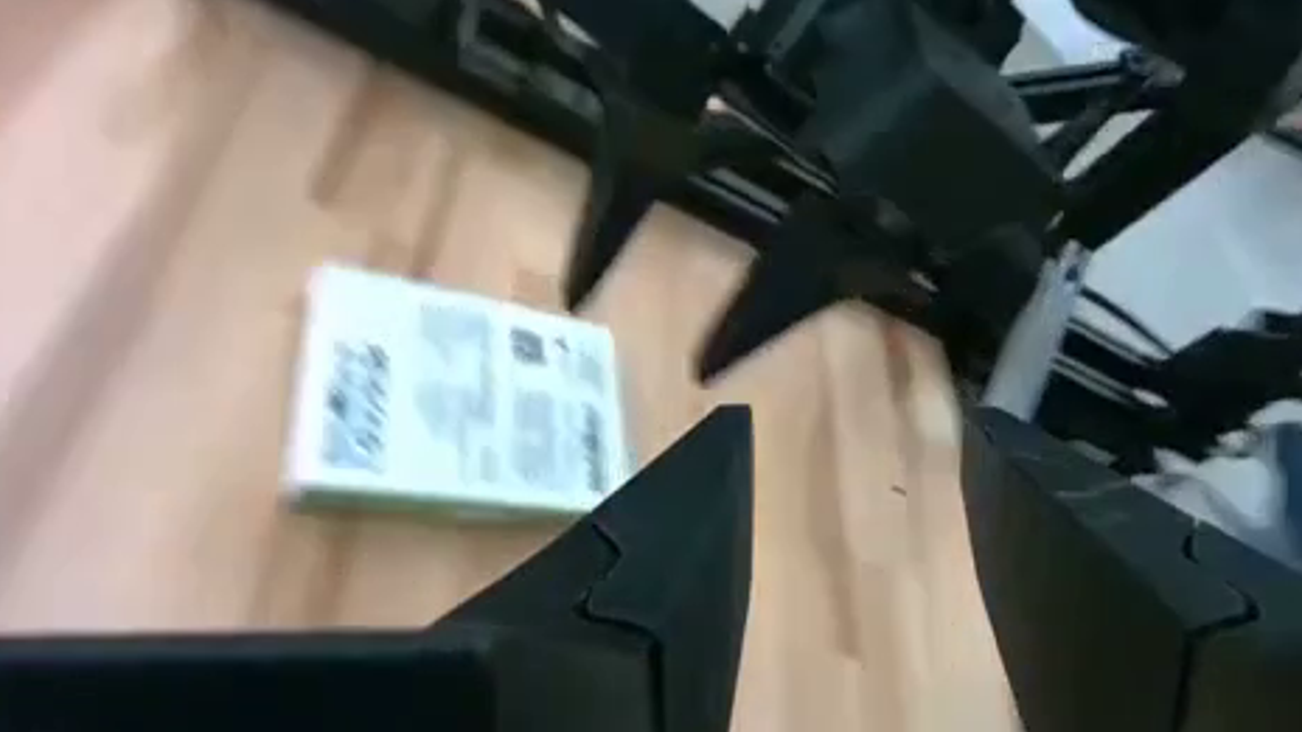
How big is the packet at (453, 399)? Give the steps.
Actual size: about 11.7 cm
Opposite edges: (295, 379), (624, 422)
Size in pixels = sqrt((624 - 295)^2 + (422 - 379)^2) = 332 px
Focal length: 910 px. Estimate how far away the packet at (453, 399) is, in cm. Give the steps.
Distance = focal length * actual size / size in pixels = 910 * 11.7 / 332 = 32.1 cm
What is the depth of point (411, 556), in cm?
29.2
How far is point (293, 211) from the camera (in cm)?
34.0
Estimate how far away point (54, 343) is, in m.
0.264
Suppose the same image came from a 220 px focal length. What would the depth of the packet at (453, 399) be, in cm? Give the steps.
Distance = focal length * actual size / size in pixels = 220 * 11.7 / 332 = 7.8 cm
